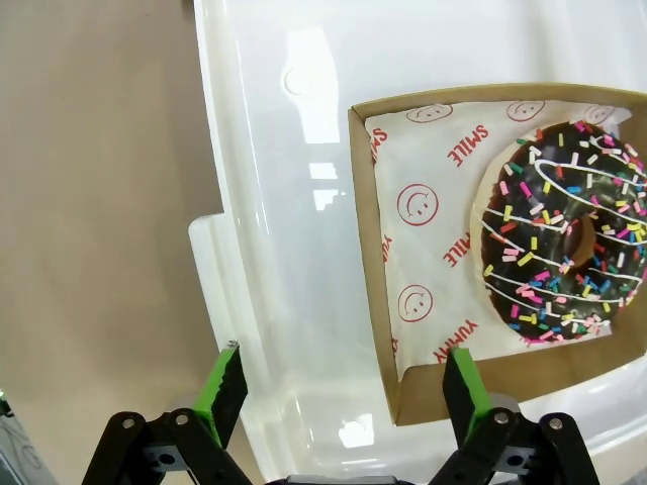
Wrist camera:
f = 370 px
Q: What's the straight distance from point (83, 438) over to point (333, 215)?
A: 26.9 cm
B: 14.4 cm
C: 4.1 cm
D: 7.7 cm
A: A: 26.9 cm
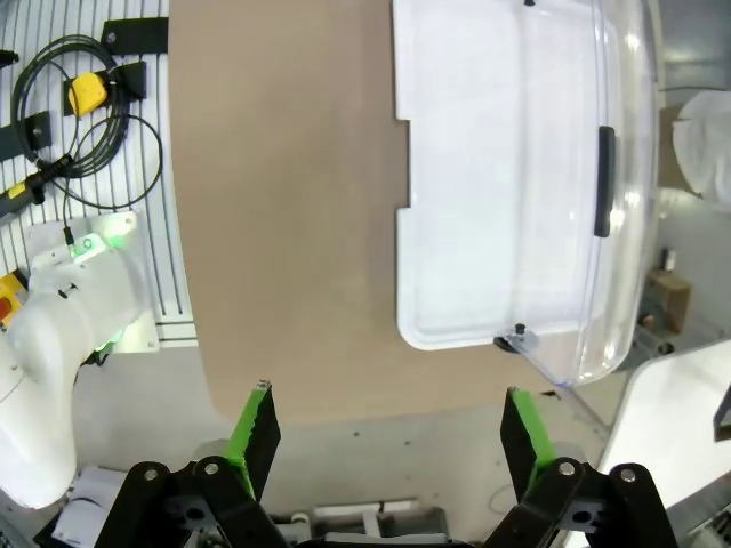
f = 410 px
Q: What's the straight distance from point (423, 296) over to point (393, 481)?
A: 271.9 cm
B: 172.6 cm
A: B: 172.6 cm
